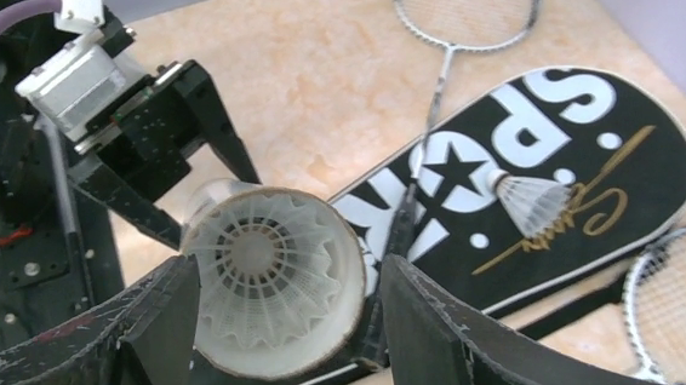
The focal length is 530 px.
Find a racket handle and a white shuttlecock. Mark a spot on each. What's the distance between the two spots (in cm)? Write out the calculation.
Racket handle: pixel (372, 352), depth ≈ 47.3 cm
White shuttlecock: pixel (532, 197), depth ≈ 51.3 cm
Difference in the image plane ≈ 21.5 cm
Depth difference = 51.3 - 47.3 = 4.0 cm
Straight-line distance = √(difference in the image plane² + depth difference²) = √(21.5² + 4.0²) = 21.9 cm
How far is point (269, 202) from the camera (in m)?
0.180
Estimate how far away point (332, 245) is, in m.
0.189
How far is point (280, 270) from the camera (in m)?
0.193
